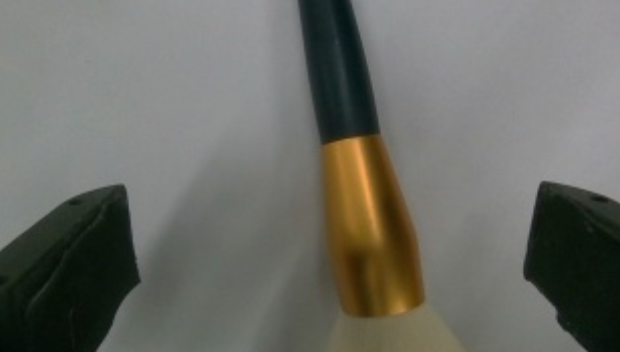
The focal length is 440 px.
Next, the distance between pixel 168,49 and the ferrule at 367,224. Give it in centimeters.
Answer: 7.7
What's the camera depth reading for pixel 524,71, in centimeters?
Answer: 14.0
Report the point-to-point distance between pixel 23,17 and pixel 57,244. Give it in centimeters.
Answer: 9.2
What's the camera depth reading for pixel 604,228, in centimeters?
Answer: 7.5
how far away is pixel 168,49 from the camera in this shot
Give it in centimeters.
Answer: 12.7
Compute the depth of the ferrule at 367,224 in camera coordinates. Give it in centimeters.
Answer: 11.2
